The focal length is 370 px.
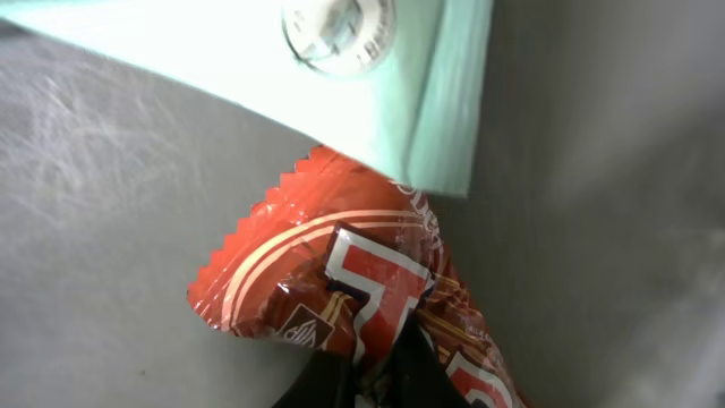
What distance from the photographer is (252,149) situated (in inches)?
3.21

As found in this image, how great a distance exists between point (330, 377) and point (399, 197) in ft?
0.121

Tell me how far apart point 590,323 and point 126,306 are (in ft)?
0.475

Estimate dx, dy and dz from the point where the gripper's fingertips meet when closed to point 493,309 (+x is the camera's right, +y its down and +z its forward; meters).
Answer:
(0.041, 0.000, 0.020)

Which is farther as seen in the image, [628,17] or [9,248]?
[628,17]

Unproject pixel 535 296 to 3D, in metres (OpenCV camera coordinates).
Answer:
(0.055, 0.030, 0.119)

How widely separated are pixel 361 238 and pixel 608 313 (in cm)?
11.0

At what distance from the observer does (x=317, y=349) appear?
7.3 cm

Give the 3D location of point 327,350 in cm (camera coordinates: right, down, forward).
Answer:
(-0.7, 2.8, 7.2)

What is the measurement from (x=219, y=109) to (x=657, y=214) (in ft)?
0.457

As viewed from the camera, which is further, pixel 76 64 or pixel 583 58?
pixel 583 58

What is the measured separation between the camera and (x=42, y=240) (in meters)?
0.076

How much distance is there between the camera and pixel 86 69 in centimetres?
6.9

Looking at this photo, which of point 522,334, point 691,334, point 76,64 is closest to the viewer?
point 76,64

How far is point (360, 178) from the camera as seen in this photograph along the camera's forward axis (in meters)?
0.077

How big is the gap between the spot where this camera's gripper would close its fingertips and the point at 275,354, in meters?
0.025

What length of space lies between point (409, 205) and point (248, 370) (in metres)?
0.064

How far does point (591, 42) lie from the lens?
0.313 ft

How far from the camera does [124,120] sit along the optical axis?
0.073m

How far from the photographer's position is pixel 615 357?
0.462 ft

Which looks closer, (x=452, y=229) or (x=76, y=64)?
(x=76, y=64)

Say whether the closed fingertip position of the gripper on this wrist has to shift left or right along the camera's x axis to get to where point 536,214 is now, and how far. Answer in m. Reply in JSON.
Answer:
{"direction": "right", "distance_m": 0.051}

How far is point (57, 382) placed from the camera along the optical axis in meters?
0.085

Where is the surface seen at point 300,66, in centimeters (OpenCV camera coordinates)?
(-1.0, -2.1, 5.6)

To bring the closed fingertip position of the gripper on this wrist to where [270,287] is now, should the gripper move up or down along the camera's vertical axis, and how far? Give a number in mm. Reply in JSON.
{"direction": "up", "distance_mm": 18}

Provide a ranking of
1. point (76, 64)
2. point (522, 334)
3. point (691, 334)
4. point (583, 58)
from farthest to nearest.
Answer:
point (691, 334)
point (522, 334)
point (583, 58)
point (76, 64)

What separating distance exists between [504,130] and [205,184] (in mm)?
75
